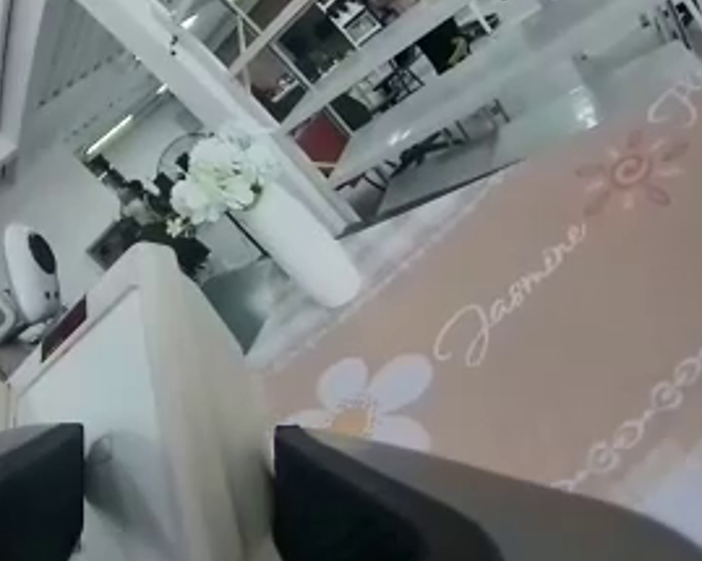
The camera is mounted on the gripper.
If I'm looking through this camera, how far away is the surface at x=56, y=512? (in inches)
2.7

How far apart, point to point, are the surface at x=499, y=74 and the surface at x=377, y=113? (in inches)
38.3

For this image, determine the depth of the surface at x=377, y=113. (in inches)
101.1

